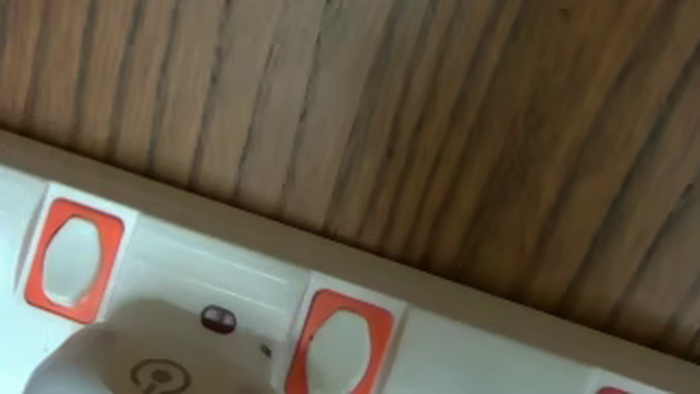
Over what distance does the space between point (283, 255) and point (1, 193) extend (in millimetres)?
56

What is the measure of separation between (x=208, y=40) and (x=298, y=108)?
2.2cm

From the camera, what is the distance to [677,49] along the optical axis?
12.6 cm

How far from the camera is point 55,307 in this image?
0.446ft

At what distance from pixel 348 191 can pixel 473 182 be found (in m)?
0.03

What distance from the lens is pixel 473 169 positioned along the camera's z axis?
0.14 metres

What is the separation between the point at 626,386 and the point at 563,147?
0.148ft

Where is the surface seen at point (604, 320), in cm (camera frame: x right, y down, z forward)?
(5.2, 2.5, 14.2)

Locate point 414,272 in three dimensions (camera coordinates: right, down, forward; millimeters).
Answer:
(13, 15, 144)

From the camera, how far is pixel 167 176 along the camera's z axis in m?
0.15

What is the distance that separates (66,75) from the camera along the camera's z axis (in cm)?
15.0

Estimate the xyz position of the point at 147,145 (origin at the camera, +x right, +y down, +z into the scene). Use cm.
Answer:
(-4.3, -1.1, 15.1)

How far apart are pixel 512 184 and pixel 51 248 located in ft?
0.29

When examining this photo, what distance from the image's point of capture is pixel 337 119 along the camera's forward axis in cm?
14.1

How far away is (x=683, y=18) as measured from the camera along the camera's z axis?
0.12 m

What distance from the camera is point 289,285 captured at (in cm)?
13.1

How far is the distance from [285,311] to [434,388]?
0.03 m

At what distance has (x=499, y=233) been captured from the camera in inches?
5.57
